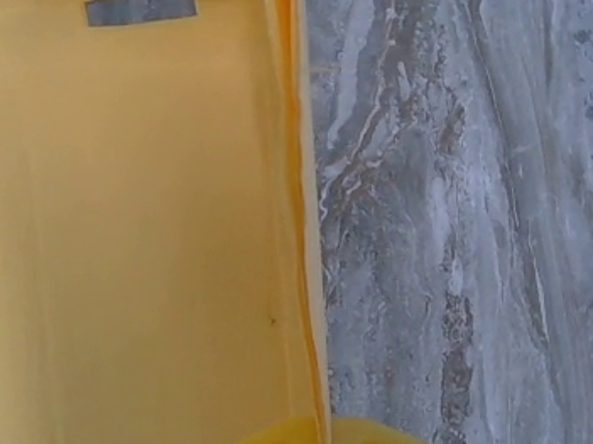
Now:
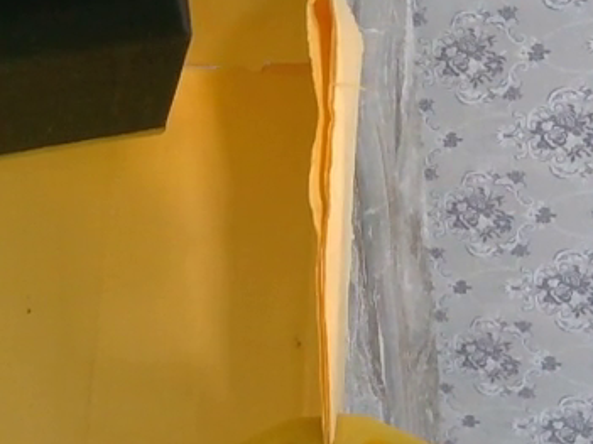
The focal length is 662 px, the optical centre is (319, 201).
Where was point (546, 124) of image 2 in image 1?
out of view
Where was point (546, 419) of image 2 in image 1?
out of view
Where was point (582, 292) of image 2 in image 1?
out of view
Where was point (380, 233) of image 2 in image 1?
[534, 174]
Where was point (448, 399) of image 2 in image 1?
out of view
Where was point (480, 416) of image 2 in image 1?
out of view
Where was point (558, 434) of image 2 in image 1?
out of view
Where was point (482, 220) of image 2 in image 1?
out of view
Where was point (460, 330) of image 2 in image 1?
out of view
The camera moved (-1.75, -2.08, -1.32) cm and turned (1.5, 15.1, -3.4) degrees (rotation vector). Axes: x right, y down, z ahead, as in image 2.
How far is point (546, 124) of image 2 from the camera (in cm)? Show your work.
Match in image 1: out of view, so can't triangulate
Depth by eye ≈ 46.2 cm
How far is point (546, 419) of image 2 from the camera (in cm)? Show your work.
Match in image 1: out of view, so can't triangulate
Depth by eye ≈ 51.1 cm
